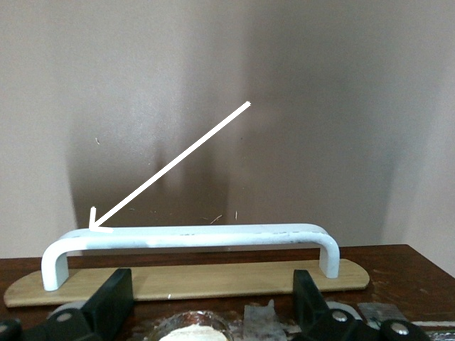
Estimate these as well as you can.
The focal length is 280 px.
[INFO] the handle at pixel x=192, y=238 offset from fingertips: left 11 mm, up 26 mm and back 4 mm
